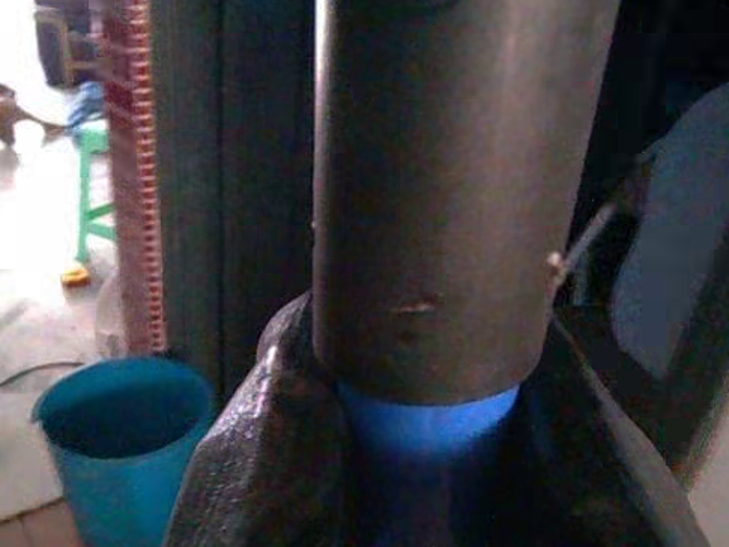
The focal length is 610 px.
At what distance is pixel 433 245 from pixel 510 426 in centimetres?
2.6

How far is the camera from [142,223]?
1.031 meters

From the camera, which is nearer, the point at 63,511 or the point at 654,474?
the point at 654,474

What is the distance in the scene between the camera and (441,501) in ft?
0.229

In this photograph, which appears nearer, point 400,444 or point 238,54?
point 400,444

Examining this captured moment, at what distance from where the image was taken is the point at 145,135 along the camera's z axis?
3.136 feet

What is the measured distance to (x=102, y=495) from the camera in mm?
890

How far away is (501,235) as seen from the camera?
0.184ft

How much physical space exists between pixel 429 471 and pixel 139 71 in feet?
3.172

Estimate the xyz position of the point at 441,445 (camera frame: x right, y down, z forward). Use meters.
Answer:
(0.008, 0.018, 0.065)

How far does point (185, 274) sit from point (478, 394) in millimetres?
1070

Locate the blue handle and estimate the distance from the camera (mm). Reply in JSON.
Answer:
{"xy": [420, 537], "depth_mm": 73}

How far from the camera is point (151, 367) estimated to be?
106.2 centimetres

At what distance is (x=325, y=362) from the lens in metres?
0.066

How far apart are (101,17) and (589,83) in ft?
3.586

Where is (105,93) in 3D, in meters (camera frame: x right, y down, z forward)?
(-0.437, -0.304, 1.042)

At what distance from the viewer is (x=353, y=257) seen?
57 millimetres
